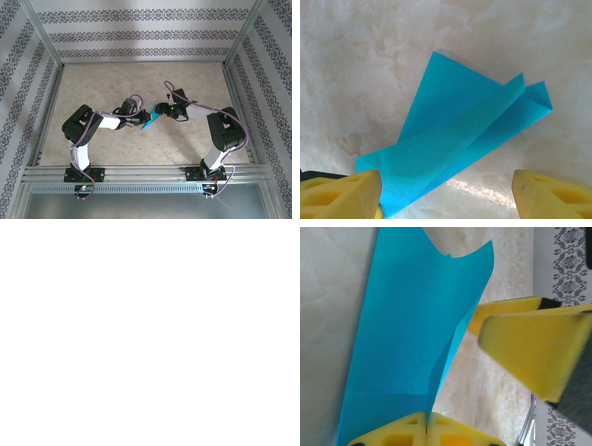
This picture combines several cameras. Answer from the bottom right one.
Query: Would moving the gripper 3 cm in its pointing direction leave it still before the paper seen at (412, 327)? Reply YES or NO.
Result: YES
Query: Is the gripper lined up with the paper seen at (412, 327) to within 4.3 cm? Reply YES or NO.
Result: YES
